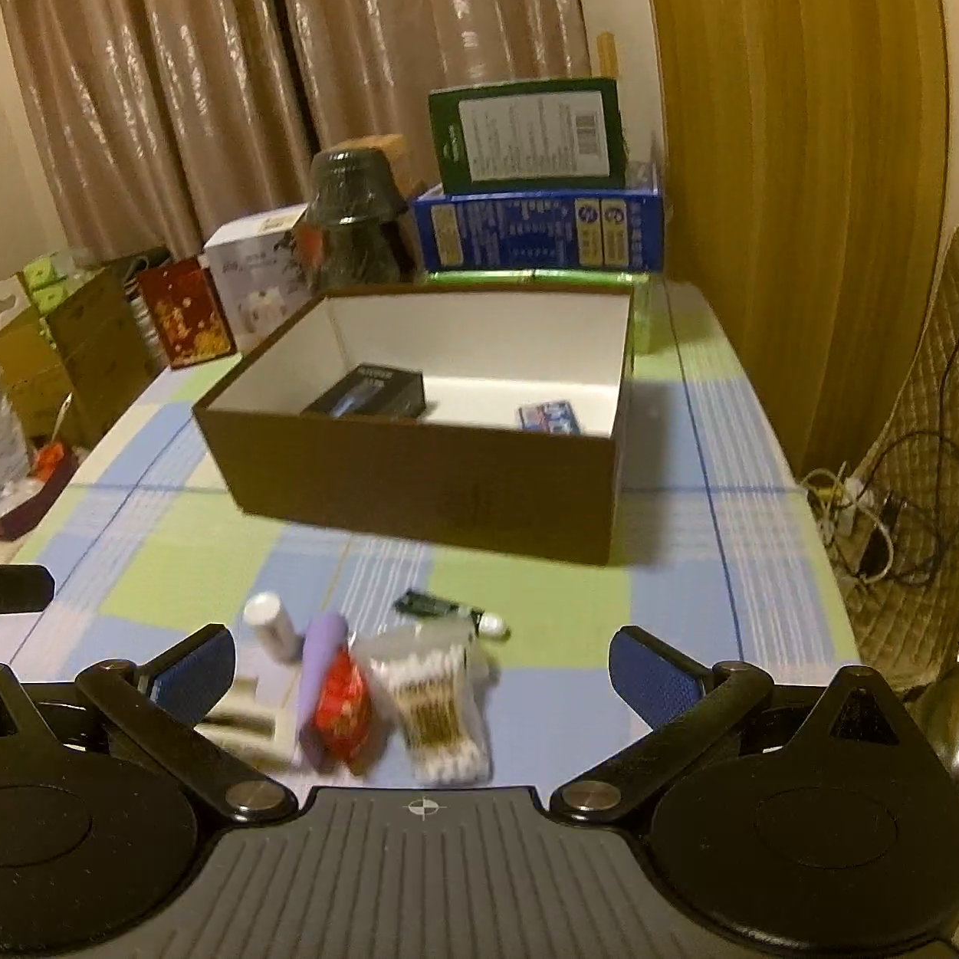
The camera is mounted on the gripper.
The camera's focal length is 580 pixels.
Would you say the red packet near [345, 707] is wider than 70 mm?
Options: Yes | No
No

Estimate the camera's range to the red packet near [345, 707].
Options: 308 mm | 1251 mm | 621 mm
308 mm

